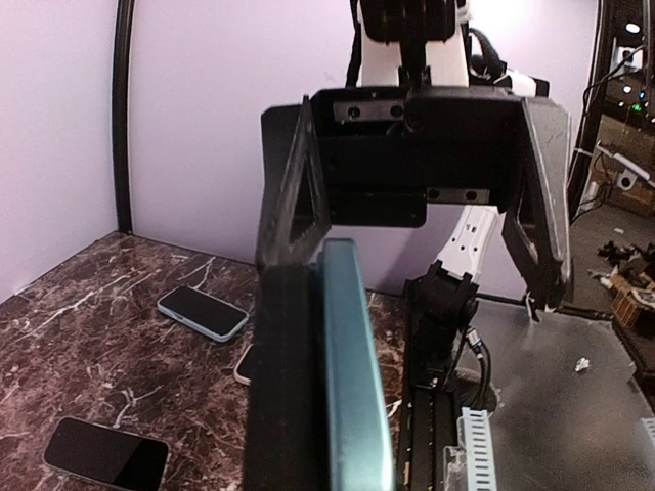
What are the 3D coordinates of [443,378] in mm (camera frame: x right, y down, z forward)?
(181, 192, 466)

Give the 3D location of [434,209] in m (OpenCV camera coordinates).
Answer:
(0.226, -0.074, 0.663)

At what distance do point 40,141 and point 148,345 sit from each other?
1.535 feet

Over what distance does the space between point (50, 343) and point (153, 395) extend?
0.21m

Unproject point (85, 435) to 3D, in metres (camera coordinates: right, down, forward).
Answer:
(-0.268, 0.216, 0.301)

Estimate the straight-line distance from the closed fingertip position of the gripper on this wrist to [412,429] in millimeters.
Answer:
372

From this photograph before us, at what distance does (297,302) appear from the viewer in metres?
0.07

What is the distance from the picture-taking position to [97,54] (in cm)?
59.8

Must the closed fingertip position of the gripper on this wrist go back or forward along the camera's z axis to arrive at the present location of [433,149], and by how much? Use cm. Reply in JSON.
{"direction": "forward", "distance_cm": 6.1}

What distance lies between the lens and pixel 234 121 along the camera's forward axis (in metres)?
0.69

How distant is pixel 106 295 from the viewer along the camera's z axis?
55.6 centimetres

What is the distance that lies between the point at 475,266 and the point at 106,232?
0.84 meters

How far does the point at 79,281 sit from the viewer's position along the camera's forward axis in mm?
573

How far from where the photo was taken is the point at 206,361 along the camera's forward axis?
0.46m

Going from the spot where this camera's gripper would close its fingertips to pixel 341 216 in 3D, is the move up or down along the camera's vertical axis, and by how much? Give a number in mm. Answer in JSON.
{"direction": "up", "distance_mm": 70}

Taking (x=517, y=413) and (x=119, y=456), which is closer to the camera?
(x=119, y=456)

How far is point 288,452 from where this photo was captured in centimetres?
4.4

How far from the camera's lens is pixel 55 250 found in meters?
0.62

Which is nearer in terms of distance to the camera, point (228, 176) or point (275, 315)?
point (275, 315)

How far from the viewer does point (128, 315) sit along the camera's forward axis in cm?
51.9

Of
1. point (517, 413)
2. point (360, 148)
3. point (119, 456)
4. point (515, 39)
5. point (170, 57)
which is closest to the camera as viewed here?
point (360, 148)

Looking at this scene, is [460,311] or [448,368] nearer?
[460,311]

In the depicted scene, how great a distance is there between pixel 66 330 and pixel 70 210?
0.33 m

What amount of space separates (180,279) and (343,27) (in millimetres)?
567

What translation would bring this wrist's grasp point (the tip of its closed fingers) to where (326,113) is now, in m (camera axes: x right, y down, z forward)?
(0.001, -0.118, 0.068)

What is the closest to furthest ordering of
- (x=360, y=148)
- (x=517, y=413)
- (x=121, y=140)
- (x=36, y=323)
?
(x=360, y=148) < (x=517, y=413) < (x=36, y=323) < (x=121, y=140)

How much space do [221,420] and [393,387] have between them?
0.24 metres
